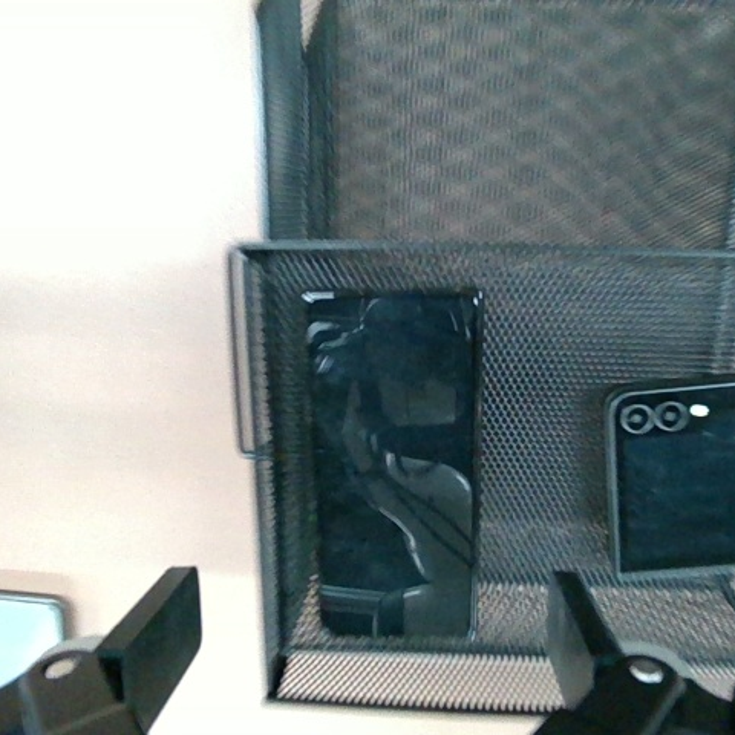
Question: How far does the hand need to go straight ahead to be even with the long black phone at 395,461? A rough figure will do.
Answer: 8 cm

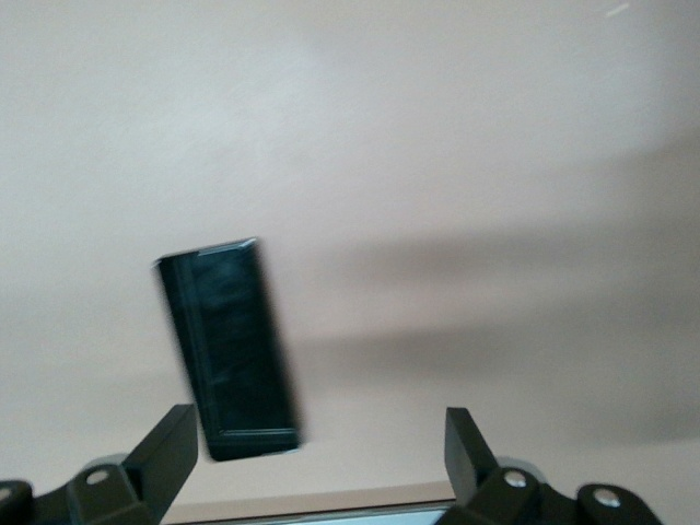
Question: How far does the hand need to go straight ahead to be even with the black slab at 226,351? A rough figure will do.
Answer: 14 cm

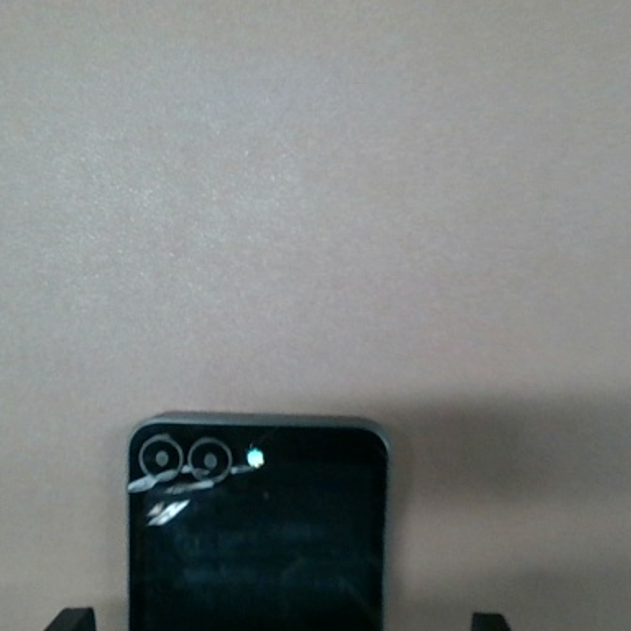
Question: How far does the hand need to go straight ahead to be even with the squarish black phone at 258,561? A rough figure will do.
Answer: 2 cm

